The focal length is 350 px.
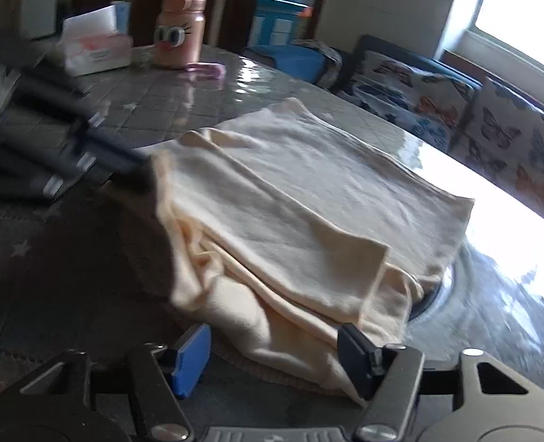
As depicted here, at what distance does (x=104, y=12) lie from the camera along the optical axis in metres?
0.484

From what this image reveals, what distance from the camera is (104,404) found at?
136 mm

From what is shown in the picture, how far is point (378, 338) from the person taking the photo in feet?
0.657

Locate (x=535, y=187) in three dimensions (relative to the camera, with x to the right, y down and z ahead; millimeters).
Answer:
(1227, -178, 1322)

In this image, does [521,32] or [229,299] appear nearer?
[229,299]

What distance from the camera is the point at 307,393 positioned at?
0.176 metres

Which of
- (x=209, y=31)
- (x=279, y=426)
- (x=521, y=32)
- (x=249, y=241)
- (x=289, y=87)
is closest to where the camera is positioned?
(x=279, y=426)

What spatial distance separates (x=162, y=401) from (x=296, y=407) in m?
0.126

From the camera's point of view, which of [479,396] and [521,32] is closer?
[479,396]

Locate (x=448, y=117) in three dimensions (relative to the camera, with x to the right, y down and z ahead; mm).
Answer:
(855, -518, 1533)

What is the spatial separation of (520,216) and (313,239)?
38.0 centimetres

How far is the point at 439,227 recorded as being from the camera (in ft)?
1.111

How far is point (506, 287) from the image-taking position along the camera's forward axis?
0.291 m

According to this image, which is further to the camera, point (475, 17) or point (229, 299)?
point (475, 17)

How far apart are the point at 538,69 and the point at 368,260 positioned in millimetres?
2505

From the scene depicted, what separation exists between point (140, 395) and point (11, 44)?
0.223 m

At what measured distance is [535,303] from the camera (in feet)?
0.930

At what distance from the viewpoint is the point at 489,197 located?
1.475ft

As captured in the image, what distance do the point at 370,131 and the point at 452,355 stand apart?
381 mm

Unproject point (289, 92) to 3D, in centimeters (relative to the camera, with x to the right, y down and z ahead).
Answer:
(2.9, -22.0, 57.9)

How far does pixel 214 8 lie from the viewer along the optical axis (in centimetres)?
246.8

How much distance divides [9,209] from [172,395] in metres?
0.254

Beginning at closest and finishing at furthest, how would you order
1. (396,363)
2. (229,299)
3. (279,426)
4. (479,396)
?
(479,396) < (396,363) < (279,426) < (229,299)
